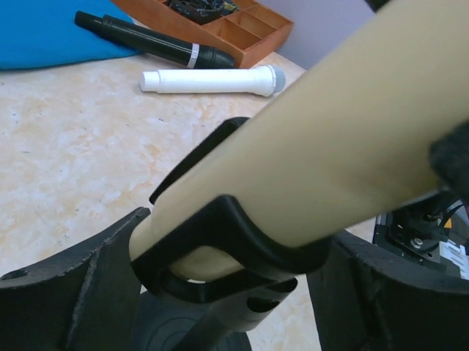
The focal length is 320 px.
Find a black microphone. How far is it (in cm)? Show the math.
Location: (194, 55)
Opposite edges: (75, 19), (234, 67)
Apparent size = sqrt((234 - 75)^2 + (67 - 19)^2) = 166 px
Physical size: about 23.6 cm
Distance from the camera = focal length * physical size / apparent size = 320 * 23.6 / 166 = 45.5 cm
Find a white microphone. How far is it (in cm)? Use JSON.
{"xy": [261, 80], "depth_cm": 48.8}
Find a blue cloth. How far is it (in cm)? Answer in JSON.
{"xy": [10, 34], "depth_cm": 38.2}
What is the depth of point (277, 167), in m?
0.071
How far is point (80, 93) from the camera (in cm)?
38.7
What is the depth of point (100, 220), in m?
0.286
